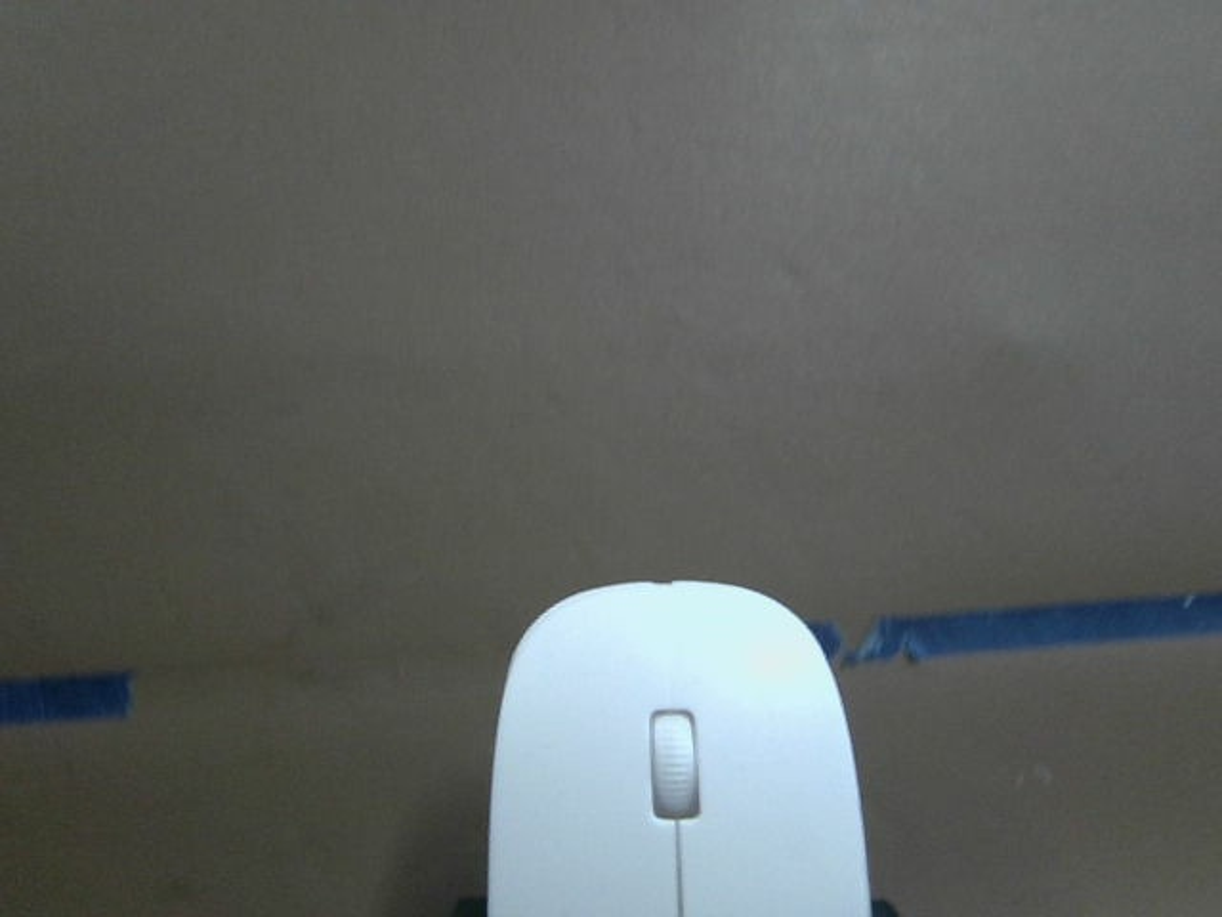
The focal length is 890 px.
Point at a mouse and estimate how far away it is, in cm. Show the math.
Location: (676, 772)
Endpoints: (495, 748), (850, 748)
Span in the image = 850 − 495 = 355 px
Real span ≈ 5.1 cm
Depth = focal length × real span ÷ span in the image = 890 × 5.1 ÷ 355 = 12.8 cm
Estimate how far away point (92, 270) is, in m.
0.214
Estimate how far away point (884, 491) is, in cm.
21.5
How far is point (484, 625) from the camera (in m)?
0.207
